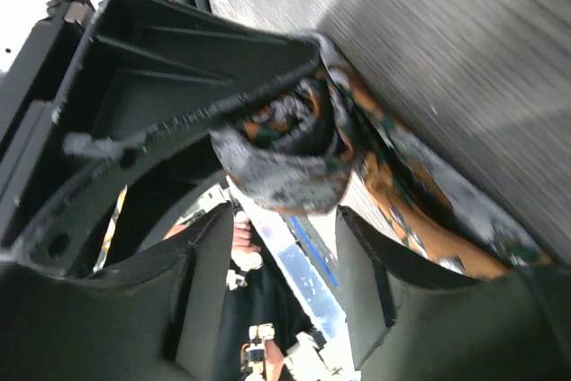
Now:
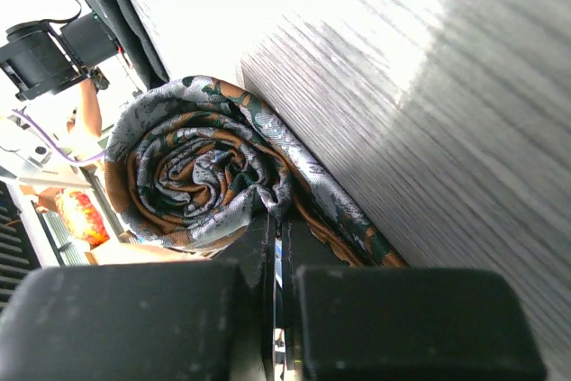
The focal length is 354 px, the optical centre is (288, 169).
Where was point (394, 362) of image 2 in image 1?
on the gripper
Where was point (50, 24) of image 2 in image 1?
out of view
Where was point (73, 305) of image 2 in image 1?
on the gripper
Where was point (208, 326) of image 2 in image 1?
on the gripper
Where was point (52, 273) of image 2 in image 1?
on the gripper
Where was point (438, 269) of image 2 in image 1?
on the gripper
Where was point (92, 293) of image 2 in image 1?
on the gripper
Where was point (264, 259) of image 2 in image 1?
on the gripper
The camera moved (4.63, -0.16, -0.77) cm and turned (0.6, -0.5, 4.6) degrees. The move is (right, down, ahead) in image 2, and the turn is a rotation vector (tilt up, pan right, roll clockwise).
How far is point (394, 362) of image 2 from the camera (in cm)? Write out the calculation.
Same point in image 1: it moves with the camera, so can't triangulate
Depth by eye ≈ 3.0 cm
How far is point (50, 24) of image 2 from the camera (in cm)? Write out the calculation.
Same point in image 1: out of view, so can't triangulate
Depth by eye ≈ 47.3 cm
